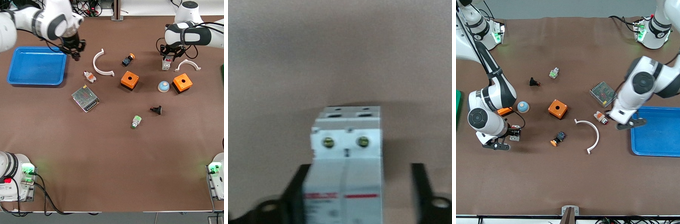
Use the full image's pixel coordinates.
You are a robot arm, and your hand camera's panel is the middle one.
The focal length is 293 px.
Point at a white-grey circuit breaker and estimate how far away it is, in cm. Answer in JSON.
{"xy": [345, 179], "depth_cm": 13.7}
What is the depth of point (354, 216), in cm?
13.4
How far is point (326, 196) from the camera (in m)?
0.133
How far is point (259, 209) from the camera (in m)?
0.113
